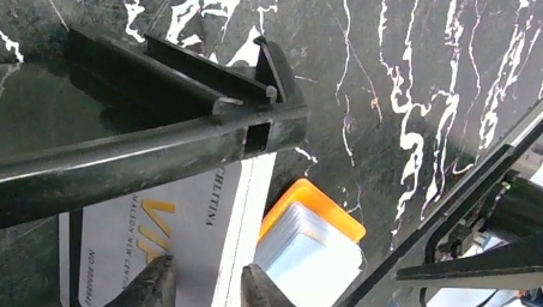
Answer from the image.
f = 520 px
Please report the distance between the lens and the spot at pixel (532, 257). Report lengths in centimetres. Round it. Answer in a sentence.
The spot at pixel (532, 257) sits about 22 cm away.
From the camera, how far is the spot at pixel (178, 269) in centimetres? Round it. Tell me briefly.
Roughly 14 cm.
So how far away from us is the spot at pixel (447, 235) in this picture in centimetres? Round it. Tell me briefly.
Close to 48 cm.
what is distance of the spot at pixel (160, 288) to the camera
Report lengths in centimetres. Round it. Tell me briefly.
Approximately 11 cm.
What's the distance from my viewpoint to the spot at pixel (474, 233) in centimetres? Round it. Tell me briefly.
Close to 52 cm.
